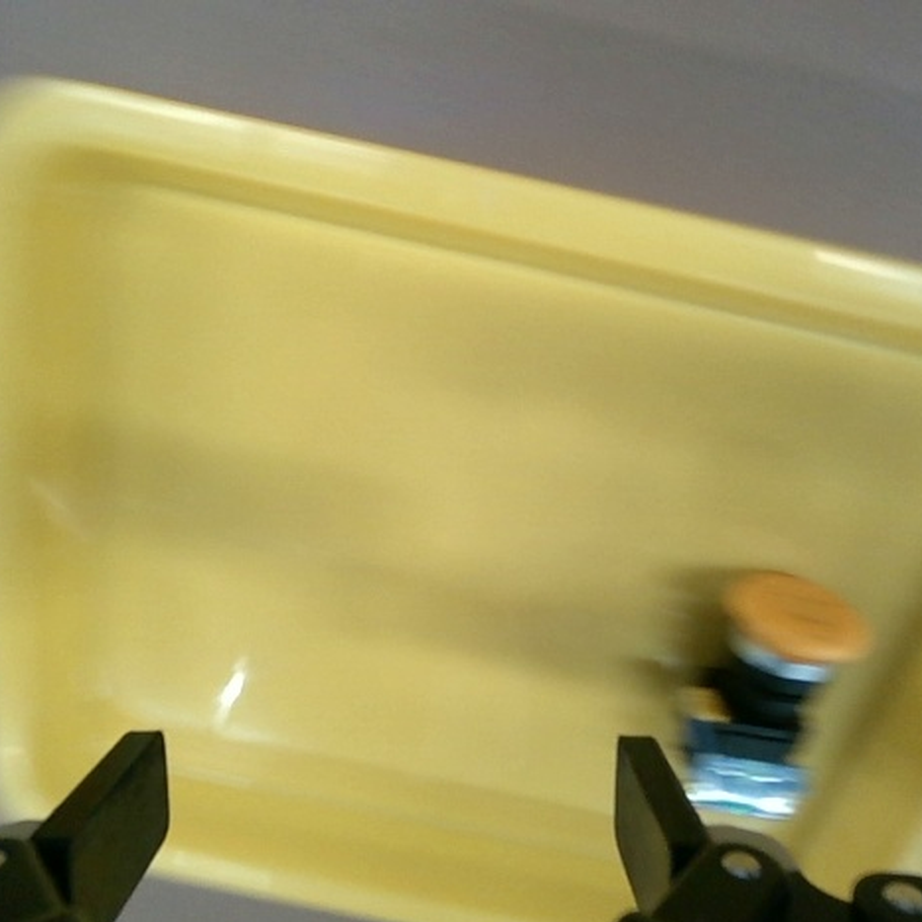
Which way, right or left, is the correct direction to pan the camera to centre the orange-yellow cap at <796, 616>?
Right.

Would a small move of the gripper to the camera's right take it farther from the orange-yellow cap at <796, 616>?
No.

